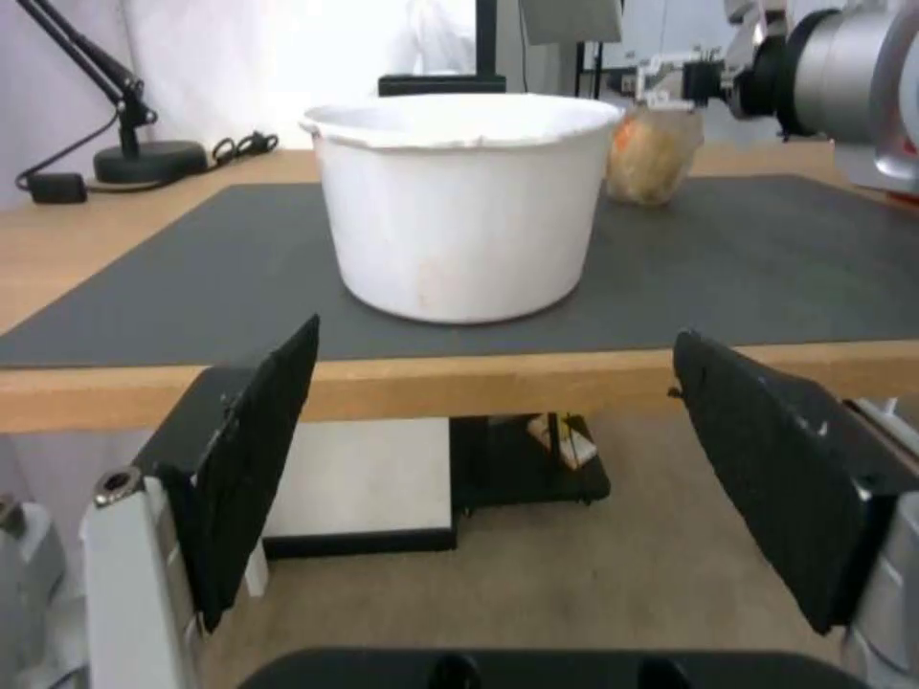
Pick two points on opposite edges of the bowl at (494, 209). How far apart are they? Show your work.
Actual size ~ 18.6 cm
Opposite edges: (326, 209), (595, 209)
Size in the image = 595 - 326 = 269 px
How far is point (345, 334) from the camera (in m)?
0.315
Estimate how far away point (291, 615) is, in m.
1.089
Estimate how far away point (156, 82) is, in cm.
81.7
